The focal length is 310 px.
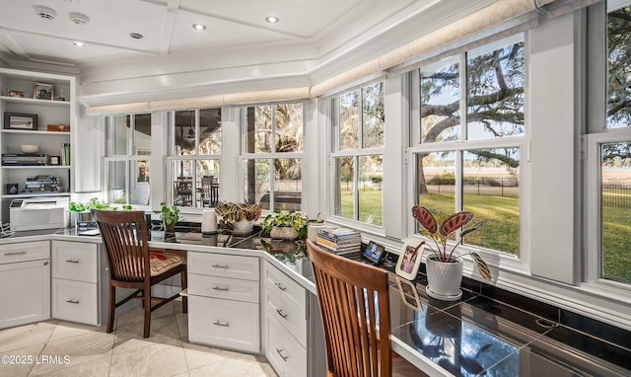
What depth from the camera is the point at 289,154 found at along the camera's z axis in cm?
289

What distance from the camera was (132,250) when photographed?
2.39 m

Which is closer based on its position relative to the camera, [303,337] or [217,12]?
[303,337]

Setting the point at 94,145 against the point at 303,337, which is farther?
the point at 94,145

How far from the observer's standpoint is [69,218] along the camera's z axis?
10.3ft

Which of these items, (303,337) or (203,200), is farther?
(203,200)

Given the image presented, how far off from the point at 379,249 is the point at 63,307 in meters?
2.78

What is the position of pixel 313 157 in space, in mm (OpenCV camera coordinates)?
(-22, -275, 2768)

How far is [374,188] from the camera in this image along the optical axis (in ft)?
7.69

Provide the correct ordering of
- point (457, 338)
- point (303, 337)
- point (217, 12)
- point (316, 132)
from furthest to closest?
point (316, 132) > point (217, 12) > point (303, 337) > point (457, 338)

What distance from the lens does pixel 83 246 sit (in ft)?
8.66

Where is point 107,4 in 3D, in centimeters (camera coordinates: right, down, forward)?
(-143, -127, 216)

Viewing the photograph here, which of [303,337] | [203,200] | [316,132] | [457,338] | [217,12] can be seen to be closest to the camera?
[457,338]

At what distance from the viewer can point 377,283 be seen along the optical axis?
0.94 m

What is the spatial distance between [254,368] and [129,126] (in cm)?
283

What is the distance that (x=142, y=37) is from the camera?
2.68 m

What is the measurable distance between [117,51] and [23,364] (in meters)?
2.65

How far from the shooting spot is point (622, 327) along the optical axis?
3.39 feet

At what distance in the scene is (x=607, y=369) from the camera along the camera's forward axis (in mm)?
916

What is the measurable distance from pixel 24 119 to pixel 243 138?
2.20 meters

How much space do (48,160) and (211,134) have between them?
1.67m

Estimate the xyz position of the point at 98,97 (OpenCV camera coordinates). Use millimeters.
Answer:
(-2249, -943, 3234)

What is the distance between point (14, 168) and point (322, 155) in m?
2.99
